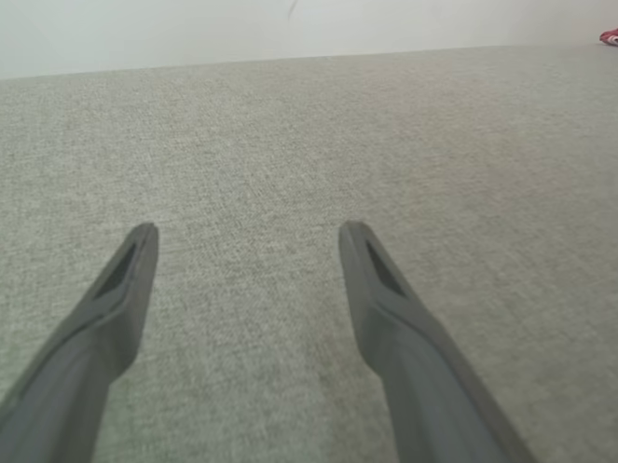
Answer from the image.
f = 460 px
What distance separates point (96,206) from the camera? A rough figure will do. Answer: About 0.14 meters from the camera.
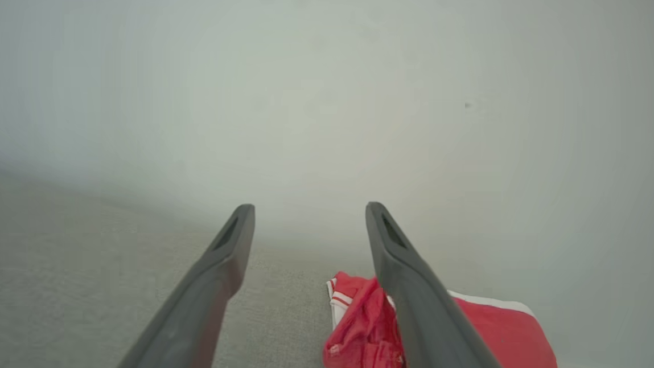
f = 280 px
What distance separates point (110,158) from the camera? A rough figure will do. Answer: About 0.44 meters from the camera.
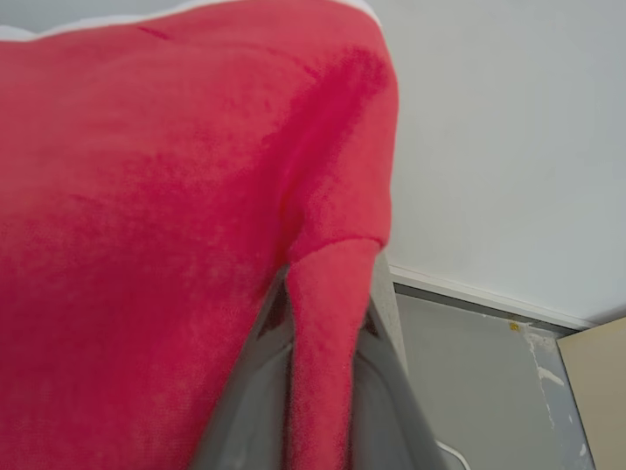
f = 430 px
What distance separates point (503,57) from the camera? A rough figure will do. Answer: About 0.36 meters from the camera.
